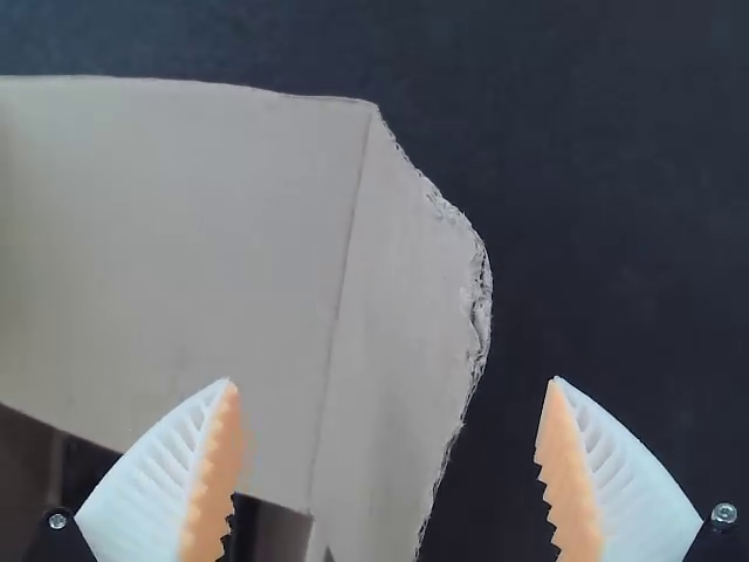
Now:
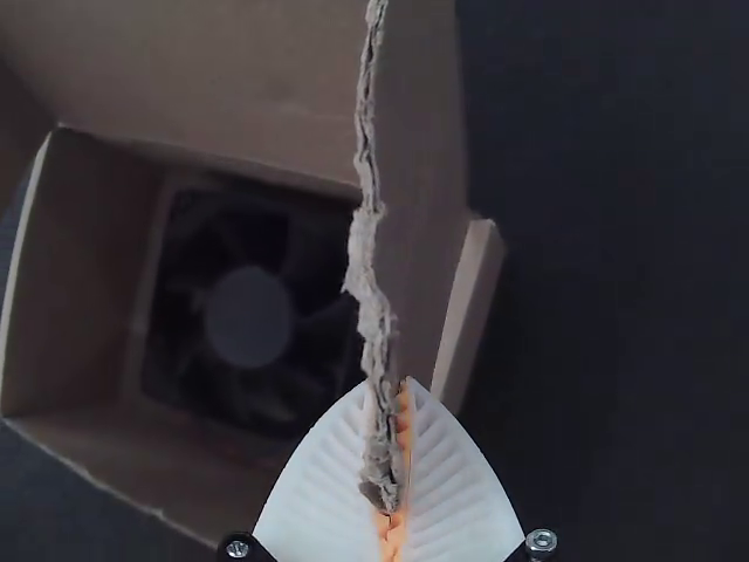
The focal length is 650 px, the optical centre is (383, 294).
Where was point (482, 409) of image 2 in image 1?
out of view
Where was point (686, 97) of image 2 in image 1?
[539, 327]
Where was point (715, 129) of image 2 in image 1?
[569, 355]
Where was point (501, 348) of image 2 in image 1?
out of view
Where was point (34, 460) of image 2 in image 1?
out of view
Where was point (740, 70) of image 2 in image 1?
[600, 286]
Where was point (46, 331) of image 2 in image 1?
out of view
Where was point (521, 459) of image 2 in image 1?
out of view
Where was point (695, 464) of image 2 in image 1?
out of view
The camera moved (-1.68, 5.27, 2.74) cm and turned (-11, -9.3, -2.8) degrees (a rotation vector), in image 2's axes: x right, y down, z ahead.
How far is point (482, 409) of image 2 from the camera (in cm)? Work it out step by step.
Same point in image 1: out of view, so can't triangulate
Estimated depth ≈ 26.2 cm
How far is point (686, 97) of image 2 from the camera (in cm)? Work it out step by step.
Same point in image 1: (539, 327)
Lens distortion: too large to triangulate
Estimated depth ≈ 24.3 cm
